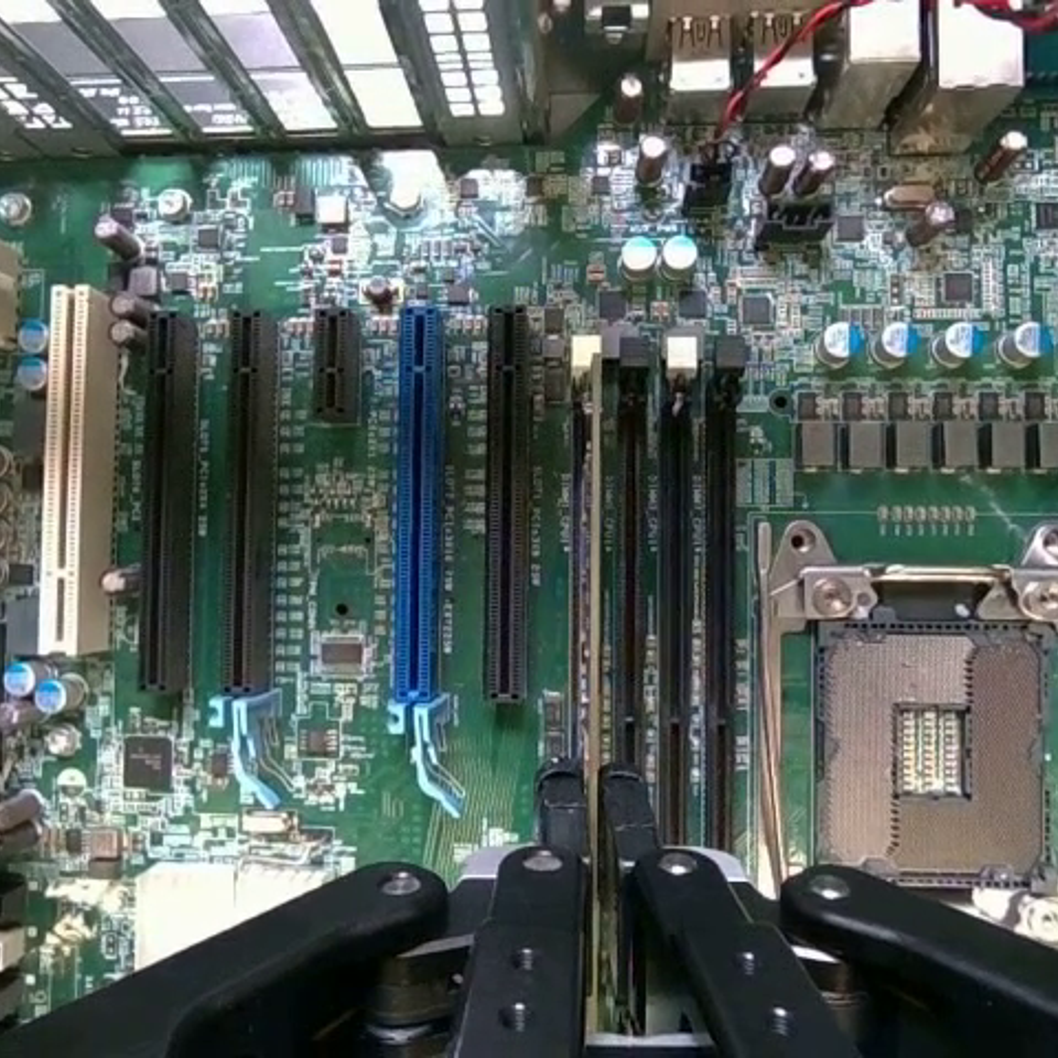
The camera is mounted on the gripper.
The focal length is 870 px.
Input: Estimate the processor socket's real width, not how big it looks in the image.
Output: 4.8 centimetres
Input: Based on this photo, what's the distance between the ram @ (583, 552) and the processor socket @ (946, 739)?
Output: 9.1 centimetres
